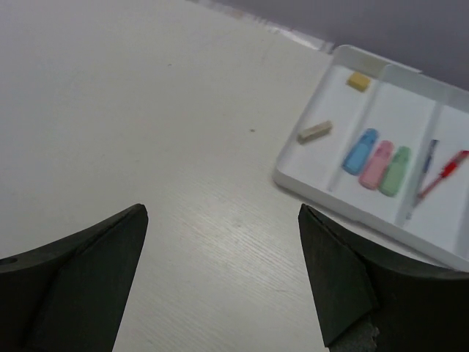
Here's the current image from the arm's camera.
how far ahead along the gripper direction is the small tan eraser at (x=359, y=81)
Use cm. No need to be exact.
36 cm.
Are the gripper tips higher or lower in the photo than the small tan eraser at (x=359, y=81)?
Lower.
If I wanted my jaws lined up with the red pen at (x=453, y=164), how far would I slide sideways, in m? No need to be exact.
0.33 m to the right.
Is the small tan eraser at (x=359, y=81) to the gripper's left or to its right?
Right.
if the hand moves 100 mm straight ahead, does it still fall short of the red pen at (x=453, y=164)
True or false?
True.
